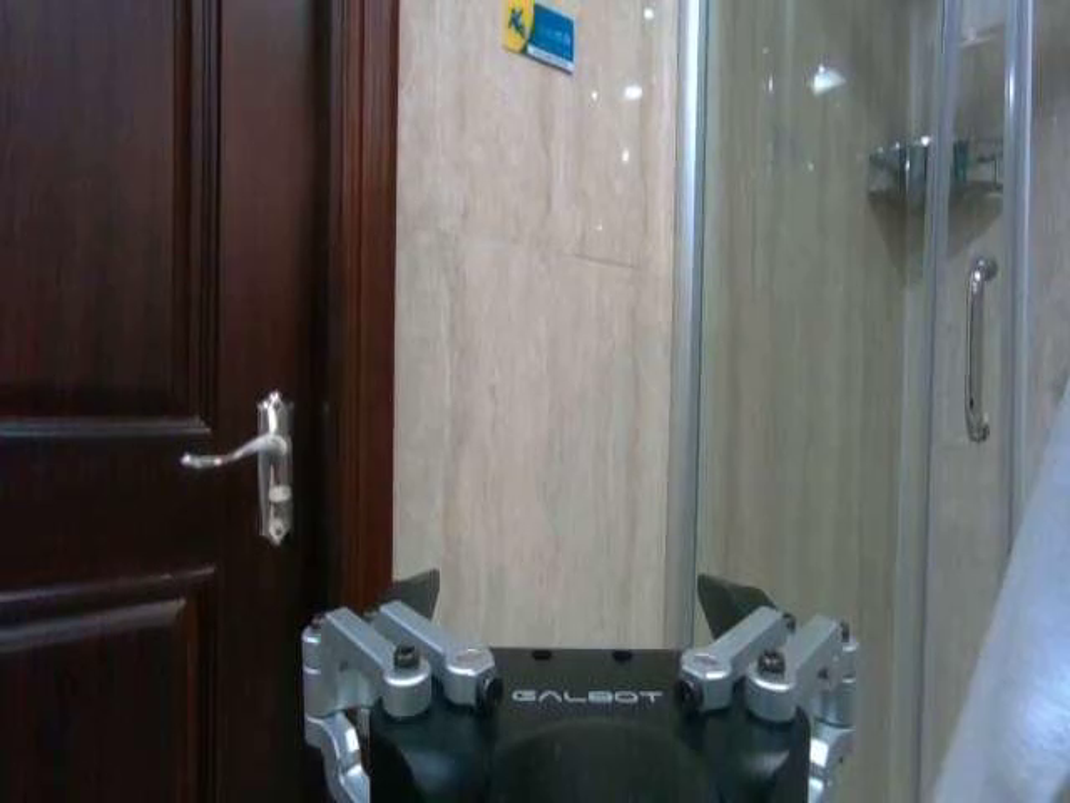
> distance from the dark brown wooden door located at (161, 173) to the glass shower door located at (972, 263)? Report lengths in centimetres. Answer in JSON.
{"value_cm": 95.2}
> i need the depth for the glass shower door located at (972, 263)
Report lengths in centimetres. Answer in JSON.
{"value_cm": 62.1}
